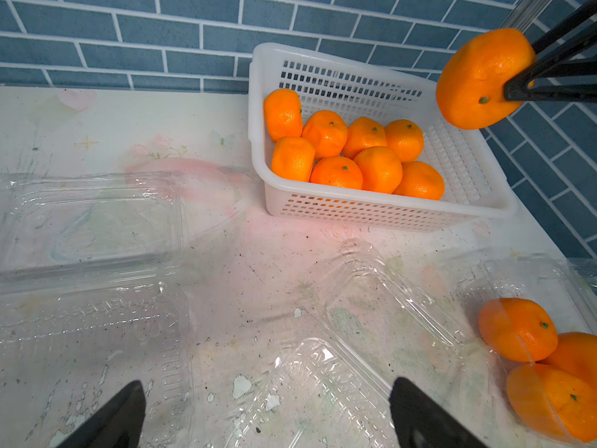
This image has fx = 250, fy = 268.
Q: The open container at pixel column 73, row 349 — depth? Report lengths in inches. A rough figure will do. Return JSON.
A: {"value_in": 8}
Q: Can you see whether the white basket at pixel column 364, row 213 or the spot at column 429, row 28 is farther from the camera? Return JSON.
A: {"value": "spot at column 429, row 28"}
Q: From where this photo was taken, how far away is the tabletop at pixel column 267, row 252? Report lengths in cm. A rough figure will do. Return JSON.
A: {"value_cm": 33}
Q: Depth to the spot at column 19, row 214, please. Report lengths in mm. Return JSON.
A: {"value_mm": 256}
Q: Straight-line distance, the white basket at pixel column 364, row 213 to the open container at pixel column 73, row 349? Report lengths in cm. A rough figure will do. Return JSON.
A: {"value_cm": 37}
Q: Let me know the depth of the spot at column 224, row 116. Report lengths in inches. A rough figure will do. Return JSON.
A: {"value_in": 17}
